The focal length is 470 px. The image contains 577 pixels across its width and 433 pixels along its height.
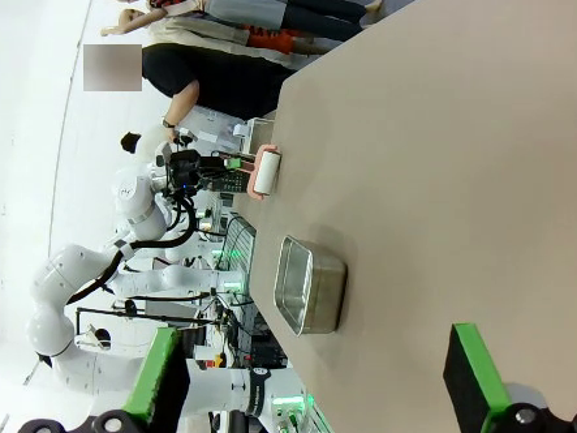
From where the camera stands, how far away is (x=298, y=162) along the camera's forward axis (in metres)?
0.975

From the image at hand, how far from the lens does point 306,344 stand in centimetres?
77.7

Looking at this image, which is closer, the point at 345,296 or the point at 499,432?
the point at 499,432

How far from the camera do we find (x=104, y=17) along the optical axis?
4.122 metres

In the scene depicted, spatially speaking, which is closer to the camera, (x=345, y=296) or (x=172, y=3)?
(x=345, y=296)

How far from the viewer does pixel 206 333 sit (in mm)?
3034

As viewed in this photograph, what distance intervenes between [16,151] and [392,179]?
14.754 feet

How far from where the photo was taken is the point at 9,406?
3477mm

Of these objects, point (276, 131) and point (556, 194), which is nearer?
point (556, 194)

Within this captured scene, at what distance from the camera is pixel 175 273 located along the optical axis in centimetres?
214.4

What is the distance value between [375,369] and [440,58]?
36.6cm

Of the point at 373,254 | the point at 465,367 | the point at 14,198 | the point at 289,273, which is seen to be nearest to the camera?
the point at 465,367

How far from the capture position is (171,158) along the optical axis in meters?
1.158

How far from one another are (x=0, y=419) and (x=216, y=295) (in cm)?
259.1

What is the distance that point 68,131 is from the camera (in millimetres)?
4187

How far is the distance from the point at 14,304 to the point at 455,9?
4.886 m

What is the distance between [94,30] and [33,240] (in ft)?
6.938

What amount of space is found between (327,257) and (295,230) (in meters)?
0.281

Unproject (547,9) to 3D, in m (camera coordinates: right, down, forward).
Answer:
(0.209, -0.170, 0.321)

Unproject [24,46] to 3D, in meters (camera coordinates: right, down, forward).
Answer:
(-2.611, -1.634, 3.928)

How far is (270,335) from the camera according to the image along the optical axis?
2294mm

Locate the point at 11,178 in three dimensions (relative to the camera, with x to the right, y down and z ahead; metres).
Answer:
(-2.712, -0.364, 4.068)

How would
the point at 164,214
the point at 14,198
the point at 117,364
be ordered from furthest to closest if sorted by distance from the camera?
the point at 14,198
the point at 164,214
the point at 117,364
